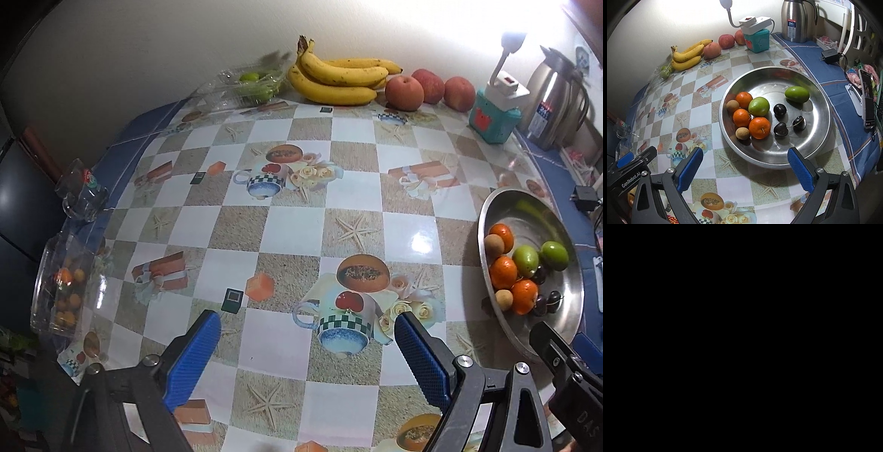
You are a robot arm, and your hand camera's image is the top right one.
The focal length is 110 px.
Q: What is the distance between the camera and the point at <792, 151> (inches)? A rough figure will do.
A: 4
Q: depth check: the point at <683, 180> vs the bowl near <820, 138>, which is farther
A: bowl near <820, 138>
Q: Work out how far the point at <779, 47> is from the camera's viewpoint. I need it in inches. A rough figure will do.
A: 13
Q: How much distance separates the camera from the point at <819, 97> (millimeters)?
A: 192
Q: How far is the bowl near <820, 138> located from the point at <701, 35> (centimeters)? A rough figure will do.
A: 61
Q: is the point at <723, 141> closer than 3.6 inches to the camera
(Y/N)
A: N
